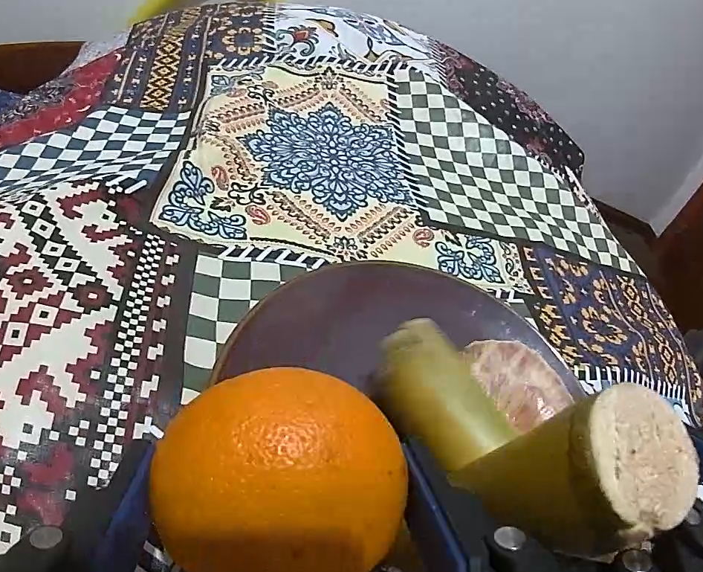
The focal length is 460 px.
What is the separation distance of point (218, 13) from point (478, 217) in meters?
0.359

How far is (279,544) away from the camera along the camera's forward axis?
0.082 m

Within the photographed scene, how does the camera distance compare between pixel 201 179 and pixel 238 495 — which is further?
pixel 201 179

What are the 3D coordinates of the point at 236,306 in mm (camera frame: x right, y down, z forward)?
(-54, 9, 209)

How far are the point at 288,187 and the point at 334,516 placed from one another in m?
0.245

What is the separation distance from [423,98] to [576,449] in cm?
38.1

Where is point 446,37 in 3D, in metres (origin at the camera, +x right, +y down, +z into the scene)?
(0.317, -0.770, 1.254)

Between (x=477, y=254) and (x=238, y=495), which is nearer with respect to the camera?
(x=238, y=495)

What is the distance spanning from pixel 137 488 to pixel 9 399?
81 millimetres

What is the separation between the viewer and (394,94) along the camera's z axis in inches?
15.90

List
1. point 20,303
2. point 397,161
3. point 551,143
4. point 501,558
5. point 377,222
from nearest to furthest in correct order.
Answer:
point 501,558 < point 20,303 < point 377,222 < point 397,161 < point 551,143

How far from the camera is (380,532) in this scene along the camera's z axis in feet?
0.300

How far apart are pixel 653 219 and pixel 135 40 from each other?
7.719 feet

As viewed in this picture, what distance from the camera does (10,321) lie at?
140 mm

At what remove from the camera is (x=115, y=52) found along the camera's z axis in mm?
391

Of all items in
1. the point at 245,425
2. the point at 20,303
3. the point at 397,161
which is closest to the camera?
the point at 245,425

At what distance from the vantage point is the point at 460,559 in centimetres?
7.0

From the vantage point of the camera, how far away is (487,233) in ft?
1.078

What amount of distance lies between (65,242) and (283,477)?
0.538 ft

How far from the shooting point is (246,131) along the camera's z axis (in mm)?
327

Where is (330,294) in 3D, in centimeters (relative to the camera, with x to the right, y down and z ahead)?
(-1.0, 0.4, 20.8)

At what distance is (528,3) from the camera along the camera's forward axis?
1160mm

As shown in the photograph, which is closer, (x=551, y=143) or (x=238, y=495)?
(x=238, y=495)
